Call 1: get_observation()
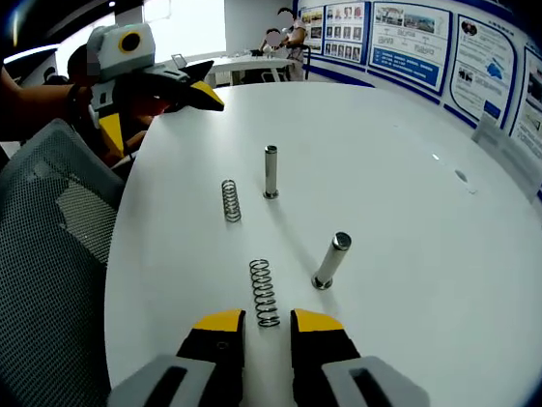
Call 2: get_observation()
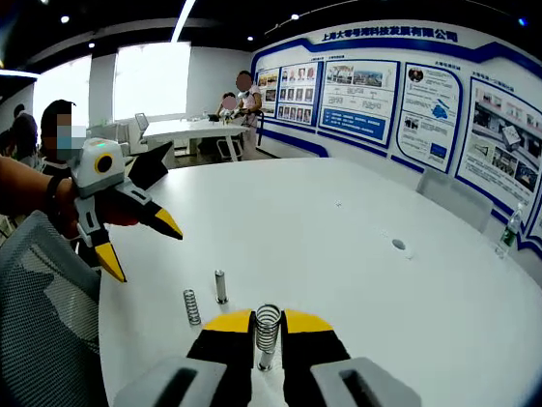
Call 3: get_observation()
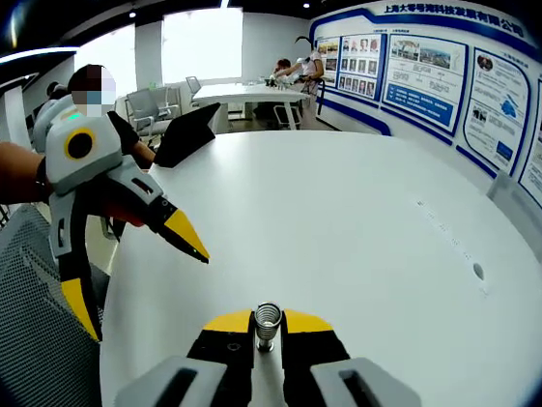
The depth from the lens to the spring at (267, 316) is 4 inches.
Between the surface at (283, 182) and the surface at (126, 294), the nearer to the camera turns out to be the surface at (126, 294).
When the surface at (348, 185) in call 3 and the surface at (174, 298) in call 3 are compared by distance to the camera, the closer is the surface at (174, 298) in call 3.
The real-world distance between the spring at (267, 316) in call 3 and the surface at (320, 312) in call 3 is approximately 4 inches.
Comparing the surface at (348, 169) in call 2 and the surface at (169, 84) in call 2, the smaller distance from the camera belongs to the surface at (348, 169) in call 2.
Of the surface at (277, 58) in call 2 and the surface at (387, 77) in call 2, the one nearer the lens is the surface at (387, 77) in call 2.
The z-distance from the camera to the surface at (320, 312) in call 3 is 8 inches.
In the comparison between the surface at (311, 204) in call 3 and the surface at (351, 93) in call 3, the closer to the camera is the surface at (311, 204) in call 3.
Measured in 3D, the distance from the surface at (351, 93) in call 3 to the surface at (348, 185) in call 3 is 127 inches.
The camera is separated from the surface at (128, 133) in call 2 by 135 inches.
